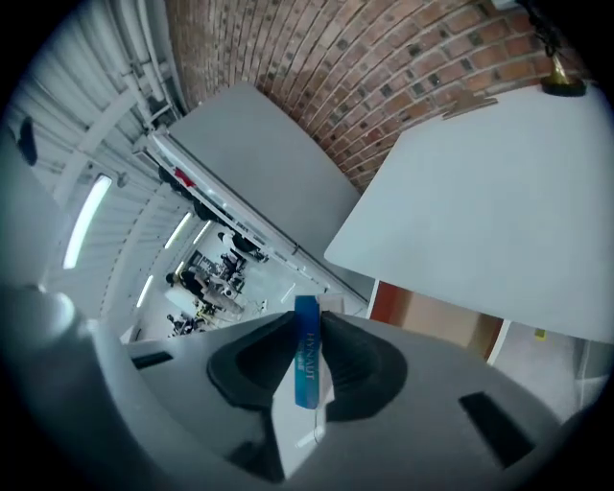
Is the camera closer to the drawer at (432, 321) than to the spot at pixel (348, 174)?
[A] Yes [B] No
[A]
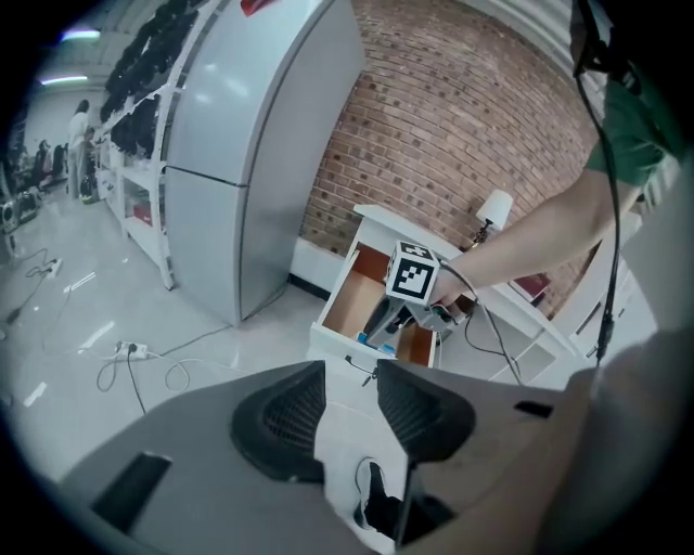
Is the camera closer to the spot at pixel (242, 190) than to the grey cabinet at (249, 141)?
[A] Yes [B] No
[B]
